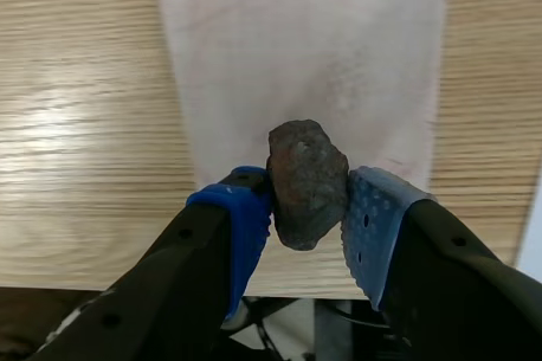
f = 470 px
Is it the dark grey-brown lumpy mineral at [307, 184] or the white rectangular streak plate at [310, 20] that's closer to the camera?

white rectangular streak plate

